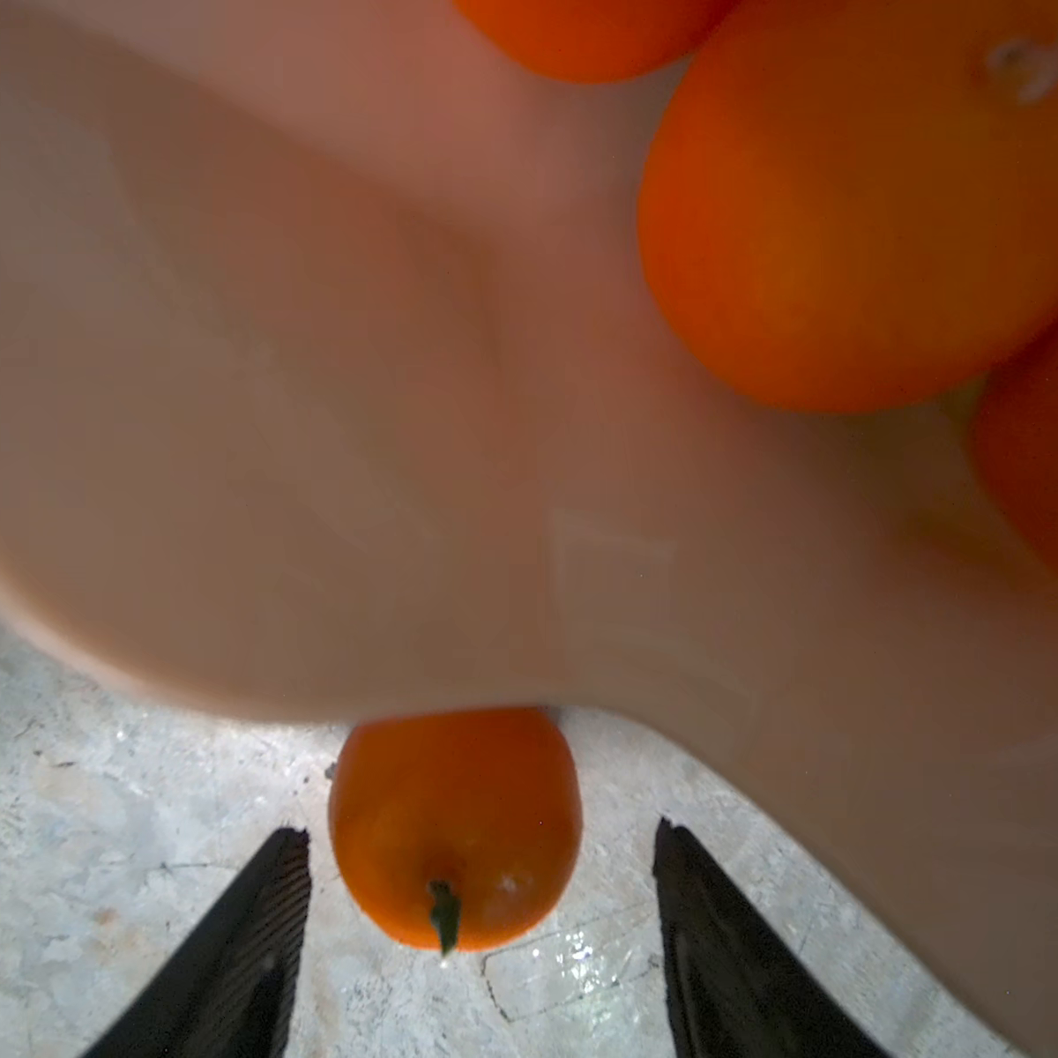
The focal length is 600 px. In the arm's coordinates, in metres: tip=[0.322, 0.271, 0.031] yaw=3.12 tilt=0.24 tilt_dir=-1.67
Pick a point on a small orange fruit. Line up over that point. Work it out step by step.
Small orange fruit: pixel (455, 799)
Where the gripper would land: (469, 861)
Gap right in the picture: about -0.002 m
Gap up in the picture: about 0.011 m
Picture right, in the arm's axes = (cos(yaw), sin(yaw)) = (cos(3.12), sin(3.12)) = (-1.000, 0.022)
Picture up, in the arm's axes = (-sin(yaw), cos(yaw)) = (-0.022, -1.000)
Move = gap right * picture right + gap up * picture up = -0.002 * (-1.000, 0.022) + 0.011 * (-0.022, -1.000) = (0.002, -0.011) m
New position = tip + move = (0.322, 0.271) + (0.002, -0.011) = (0.324, 0.260) m
Length of the move = sqrt(0.002^2 + (-0.011)^2) = 0.011 m
Lined up already (within 0.02 m)? 0.011 < 0.02, so yes
